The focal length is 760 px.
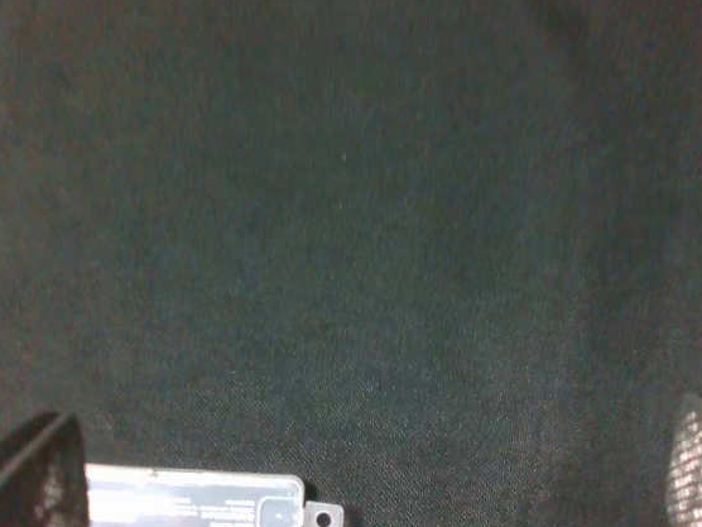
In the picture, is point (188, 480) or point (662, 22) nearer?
point (188, 480)

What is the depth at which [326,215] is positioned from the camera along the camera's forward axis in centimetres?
40.0

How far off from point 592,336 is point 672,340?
0.040m

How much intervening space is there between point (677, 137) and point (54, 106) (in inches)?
12.92

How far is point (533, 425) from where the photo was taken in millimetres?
386

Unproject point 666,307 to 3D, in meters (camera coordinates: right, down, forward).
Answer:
(0.161, 0.023, 0.391)

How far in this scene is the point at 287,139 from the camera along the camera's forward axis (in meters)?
0.404

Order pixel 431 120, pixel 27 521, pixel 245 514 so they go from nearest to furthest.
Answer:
pixel 27 521, pixel 245 514, pixel 431 120

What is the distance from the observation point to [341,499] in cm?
38.5

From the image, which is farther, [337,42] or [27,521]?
[337,42]

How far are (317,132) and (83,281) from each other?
0.145 m

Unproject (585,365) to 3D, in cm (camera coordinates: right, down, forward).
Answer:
(11.9, 5.2, 38.9)

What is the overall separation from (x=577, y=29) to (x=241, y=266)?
217 mm

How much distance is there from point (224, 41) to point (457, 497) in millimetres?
267

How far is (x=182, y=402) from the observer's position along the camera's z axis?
391mm

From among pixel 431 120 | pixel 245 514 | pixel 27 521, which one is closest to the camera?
pixel 27 521

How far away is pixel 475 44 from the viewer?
407 millimetres

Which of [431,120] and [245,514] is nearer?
[245,514]

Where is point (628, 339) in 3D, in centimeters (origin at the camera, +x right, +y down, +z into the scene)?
(14.1, 3.9, 38.9)

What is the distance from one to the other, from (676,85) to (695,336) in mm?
131

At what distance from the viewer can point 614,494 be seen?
0.382 metres

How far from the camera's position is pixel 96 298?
1.305ft

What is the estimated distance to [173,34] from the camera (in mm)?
411
